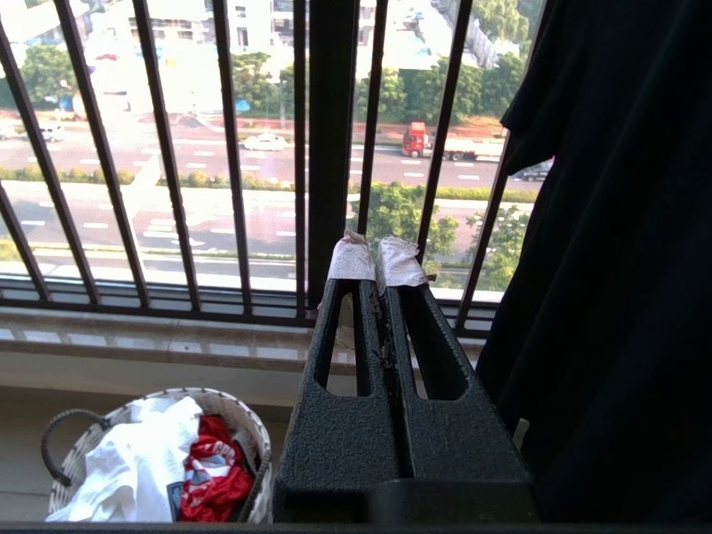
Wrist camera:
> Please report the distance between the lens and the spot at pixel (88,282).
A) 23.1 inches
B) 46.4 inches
B
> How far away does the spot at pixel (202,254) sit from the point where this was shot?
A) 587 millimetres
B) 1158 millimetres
B
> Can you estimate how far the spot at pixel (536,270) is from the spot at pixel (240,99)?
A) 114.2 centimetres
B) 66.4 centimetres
B
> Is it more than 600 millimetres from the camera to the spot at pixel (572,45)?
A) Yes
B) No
B
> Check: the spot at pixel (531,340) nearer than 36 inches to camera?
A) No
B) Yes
B
